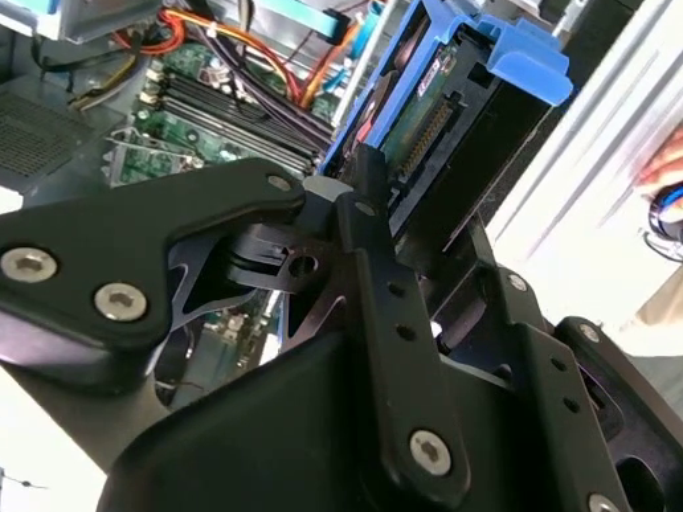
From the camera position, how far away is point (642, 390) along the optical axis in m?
0.10

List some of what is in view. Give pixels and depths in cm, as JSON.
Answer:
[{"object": "disk", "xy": [455, 117], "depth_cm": 12.6}]

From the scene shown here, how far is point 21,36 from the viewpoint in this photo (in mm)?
423

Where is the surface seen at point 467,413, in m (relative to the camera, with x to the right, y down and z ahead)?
(0.020, 0.025, 0.084)

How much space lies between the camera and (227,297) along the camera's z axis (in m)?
0.12

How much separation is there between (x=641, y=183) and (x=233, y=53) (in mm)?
358

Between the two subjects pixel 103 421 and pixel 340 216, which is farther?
pixel 340 216

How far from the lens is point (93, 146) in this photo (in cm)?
40.8

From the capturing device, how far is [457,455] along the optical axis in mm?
68

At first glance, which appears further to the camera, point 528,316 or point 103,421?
point 528,316

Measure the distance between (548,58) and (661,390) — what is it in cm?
205.2

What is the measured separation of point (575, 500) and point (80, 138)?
0.42 m

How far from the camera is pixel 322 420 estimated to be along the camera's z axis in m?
0.07

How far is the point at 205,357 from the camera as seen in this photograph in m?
0.48

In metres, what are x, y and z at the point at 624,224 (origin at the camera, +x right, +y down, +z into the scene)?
(0.268, -0.030, 0.480)

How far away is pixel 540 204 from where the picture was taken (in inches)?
18.71

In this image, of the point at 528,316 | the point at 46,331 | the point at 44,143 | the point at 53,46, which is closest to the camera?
the point at 46,331

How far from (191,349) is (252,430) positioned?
16.89 inches
